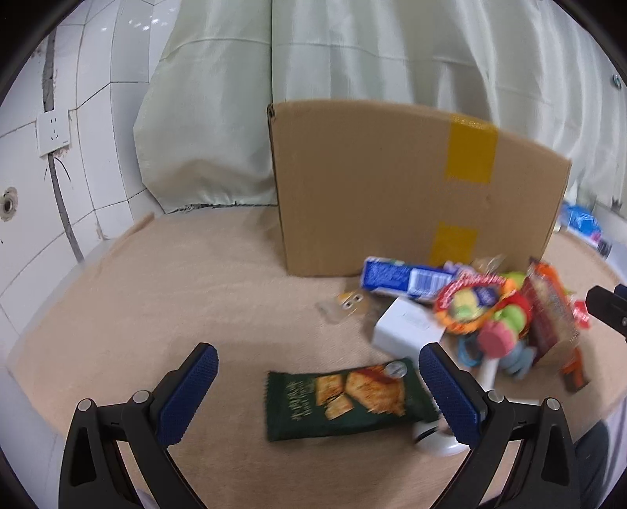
[INFO] camera proximity the cardboard box at pixel (412, 184) vs the green cracker packet at pixel (347, 401): The green cracker packet.
[INFO] farther from camera (the blue carton at pixel (386, 276) vs the beige cloth at pixel (186, 280)): The beige cloth.
[INFO] grip width for the blue carton at pixel (386, 276): 23 mm.
